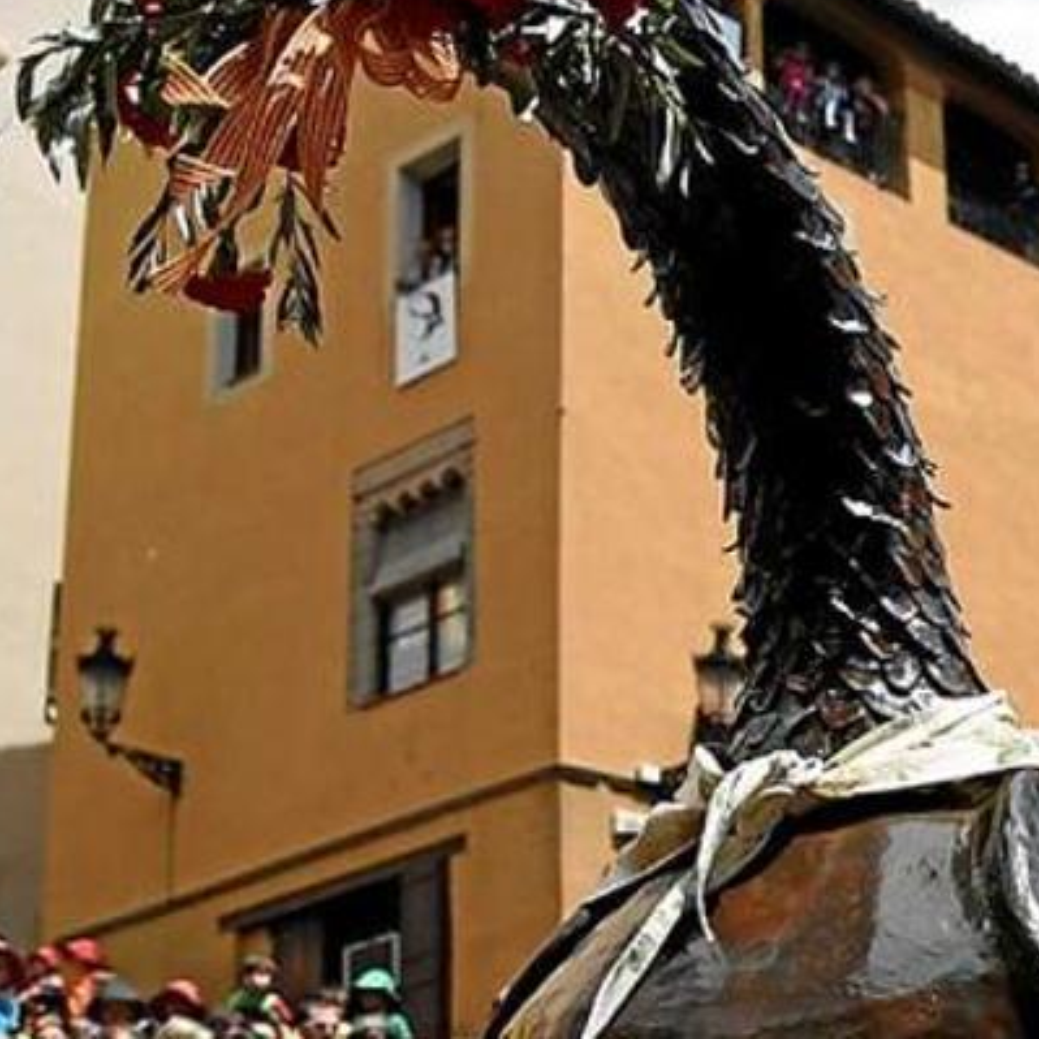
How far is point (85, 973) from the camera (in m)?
14.867
